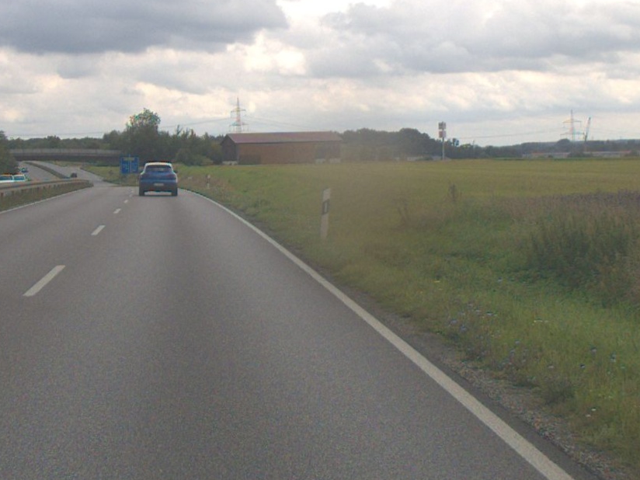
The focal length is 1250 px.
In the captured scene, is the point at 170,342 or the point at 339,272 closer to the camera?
the point at 170,342

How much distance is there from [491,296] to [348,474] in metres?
7.43

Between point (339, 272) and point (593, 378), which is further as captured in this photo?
point (339, 272)

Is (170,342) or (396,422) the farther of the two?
(170,342)

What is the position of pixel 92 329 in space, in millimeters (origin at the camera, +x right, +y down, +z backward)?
(-2065, 778, -11352)

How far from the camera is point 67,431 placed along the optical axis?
7138mm

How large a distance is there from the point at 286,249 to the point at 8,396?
45.4 ft

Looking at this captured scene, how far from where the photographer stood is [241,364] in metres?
9.51

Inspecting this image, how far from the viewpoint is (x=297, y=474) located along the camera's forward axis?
20.6 ft

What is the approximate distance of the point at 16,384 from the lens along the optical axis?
8559mm

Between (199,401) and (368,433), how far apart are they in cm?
135

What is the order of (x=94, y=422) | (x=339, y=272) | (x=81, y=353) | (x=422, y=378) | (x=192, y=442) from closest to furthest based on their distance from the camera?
1. (x=192, y=442)
2. (x=94, y=422)
3. (x=422, y=378)
4. (x=81, y=353)
5. (x=339, y=272)

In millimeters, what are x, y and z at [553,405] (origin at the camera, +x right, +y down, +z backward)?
(1489, 1006, -8286)

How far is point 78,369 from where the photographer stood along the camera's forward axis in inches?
364

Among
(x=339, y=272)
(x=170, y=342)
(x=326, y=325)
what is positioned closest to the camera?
(x=170, y=342)

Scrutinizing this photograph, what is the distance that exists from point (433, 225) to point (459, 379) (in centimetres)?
1799

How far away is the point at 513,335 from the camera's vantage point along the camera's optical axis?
1087 cm

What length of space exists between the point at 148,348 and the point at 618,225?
30.1ft

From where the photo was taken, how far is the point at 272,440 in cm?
698

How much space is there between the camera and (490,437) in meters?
7.24

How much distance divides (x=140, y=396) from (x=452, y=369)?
2573 mm

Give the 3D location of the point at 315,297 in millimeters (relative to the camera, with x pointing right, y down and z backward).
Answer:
(-55, 624, -14462)

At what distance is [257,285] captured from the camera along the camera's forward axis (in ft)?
51.7
